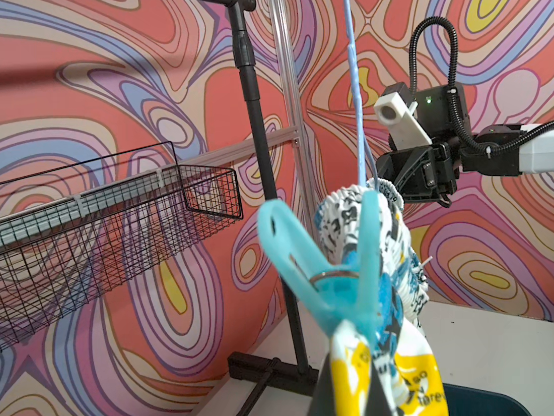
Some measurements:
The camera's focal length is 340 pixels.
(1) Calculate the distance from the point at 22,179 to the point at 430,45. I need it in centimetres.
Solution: About 76.8 cm
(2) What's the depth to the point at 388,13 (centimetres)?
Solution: About 72.0 cm
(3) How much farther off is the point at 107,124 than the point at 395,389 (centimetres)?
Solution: About 54.5 cm
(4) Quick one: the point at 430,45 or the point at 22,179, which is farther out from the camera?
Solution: The point at 430,45
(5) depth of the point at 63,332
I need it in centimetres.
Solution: About 61.3 cm
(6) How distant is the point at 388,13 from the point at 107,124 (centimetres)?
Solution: About 61.4 cm
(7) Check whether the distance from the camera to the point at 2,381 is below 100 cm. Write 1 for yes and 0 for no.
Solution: 1
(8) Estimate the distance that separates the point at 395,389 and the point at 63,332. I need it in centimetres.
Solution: About 63.7 cm
